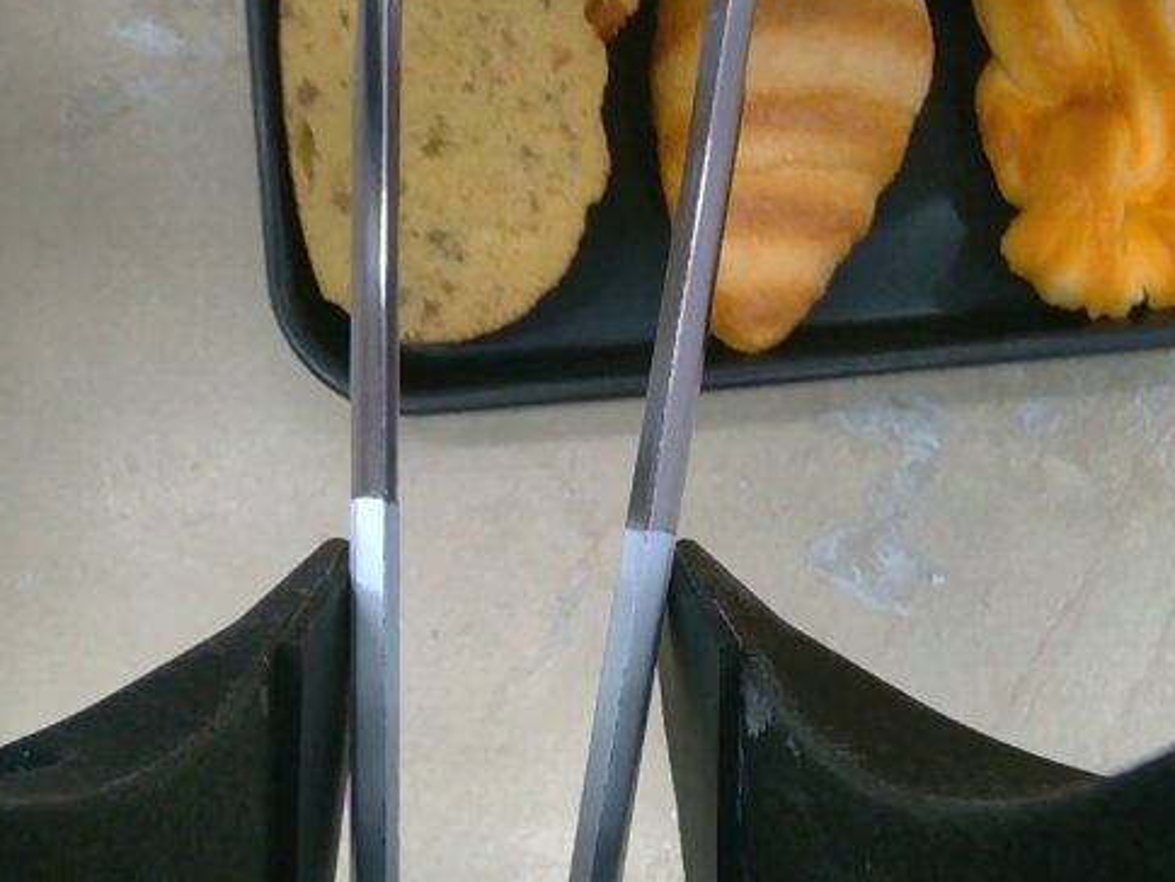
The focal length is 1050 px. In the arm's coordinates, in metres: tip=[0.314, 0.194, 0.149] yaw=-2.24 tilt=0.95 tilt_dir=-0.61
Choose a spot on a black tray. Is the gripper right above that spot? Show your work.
Black tray: at (929, 306)
Spot straight below the gripper: (559, 536)
Gap right in the image ~ 0.098 m
Gap up in the image ~ 0.060 m
Image right, in the arm's axes = (cos(yaw), sin(yaw)) = (cos(-2.24), sin(-2.24)) = (-0.620, -0.784)
Image up, in the arm's axes = (-sin(yaw), cos(yaw)) = (0.784, -0.620)
Move = gap right * image right + gap up * image up = 0.098 * (-0.620, -0.784) + 0.060 * (0.784, -0.620) = (-0.014, -0.114) m
New position = tip + move = (0.314, 0.194) + (-0.014, -0.114) = (0.300, 0.080) m
Distance to move = sqrt((-0.014)**2 + (-0.114)**2) = 0.115 m
Lined up (within 0.02 m)? 0.115 >= 0.02, so no
